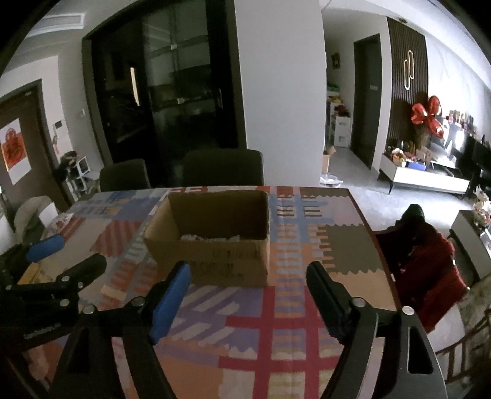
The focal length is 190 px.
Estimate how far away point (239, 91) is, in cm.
112.7
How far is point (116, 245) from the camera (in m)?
0.500
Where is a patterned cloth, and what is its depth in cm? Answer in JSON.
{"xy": [237, 342], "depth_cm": 28.5}
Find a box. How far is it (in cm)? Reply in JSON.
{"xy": [236, 212], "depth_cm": 43.3}
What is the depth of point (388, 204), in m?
1.700
